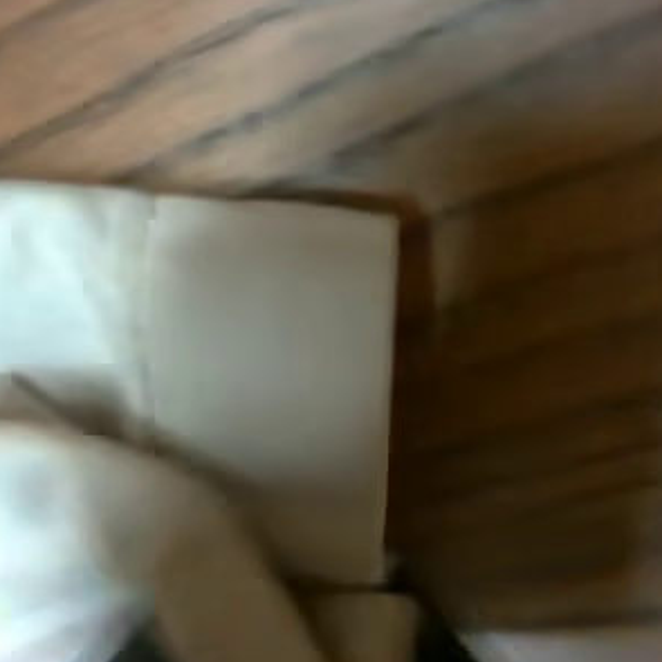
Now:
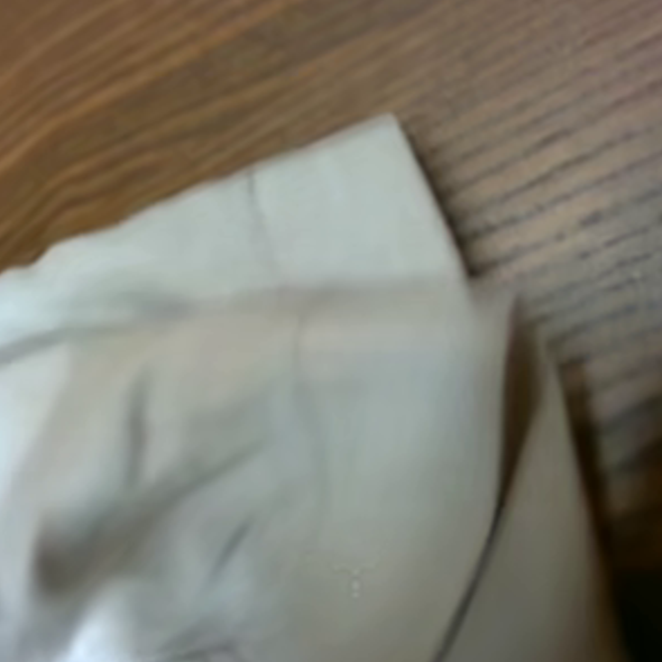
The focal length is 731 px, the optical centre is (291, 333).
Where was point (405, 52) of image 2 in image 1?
out of view
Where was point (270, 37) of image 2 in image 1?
out of view
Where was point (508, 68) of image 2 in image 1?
out of view
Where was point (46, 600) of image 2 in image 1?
out of view
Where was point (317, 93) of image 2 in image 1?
out of view
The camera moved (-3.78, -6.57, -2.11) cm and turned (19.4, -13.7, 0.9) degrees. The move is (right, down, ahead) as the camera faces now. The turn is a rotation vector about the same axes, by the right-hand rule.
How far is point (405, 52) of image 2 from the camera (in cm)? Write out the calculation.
Same point in image 1: out of view, so can't triangulate
Estimated depth: about 13.5 cm
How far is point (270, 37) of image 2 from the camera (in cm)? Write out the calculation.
Same point in image 1: out of view, so can't triangulate
Estimated depth: about 14.8 cm
